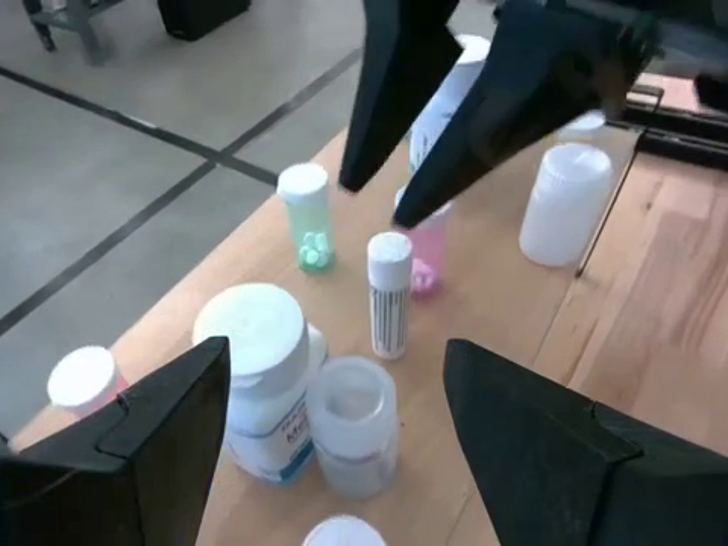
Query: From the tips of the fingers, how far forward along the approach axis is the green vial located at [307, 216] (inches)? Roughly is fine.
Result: Around 7 in forward.
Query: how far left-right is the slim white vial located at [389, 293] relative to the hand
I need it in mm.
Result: Approximately 27 mm right.
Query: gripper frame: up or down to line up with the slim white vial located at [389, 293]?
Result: Move the gripper down.
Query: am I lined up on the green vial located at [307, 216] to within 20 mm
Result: Yep
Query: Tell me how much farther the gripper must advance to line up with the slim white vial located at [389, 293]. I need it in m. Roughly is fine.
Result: It's 0.10 m.
